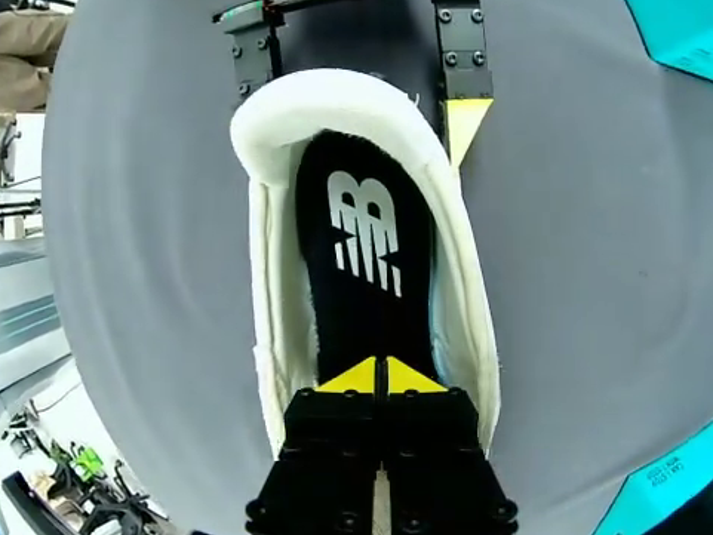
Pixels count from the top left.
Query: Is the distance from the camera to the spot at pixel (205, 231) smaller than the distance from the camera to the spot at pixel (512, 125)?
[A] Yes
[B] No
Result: [B] No
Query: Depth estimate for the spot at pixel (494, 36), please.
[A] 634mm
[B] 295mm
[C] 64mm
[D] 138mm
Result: [D] 138mm
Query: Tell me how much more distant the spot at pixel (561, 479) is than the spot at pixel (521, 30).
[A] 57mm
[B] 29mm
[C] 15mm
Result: [A] 57mm
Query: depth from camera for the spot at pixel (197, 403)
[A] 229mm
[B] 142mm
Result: [A] 229mm
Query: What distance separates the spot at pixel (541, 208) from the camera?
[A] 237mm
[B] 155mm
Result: [B] 155mm
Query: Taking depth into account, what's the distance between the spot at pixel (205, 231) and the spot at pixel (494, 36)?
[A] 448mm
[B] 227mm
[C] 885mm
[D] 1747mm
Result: [B] 227mm
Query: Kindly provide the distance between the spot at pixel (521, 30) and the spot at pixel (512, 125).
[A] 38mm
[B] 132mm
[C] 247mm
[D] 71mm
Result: [D] 71mm
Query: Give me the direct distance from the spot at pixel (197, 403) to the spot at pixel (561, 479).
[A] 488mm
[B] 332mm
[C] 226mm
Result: [B] 332mm
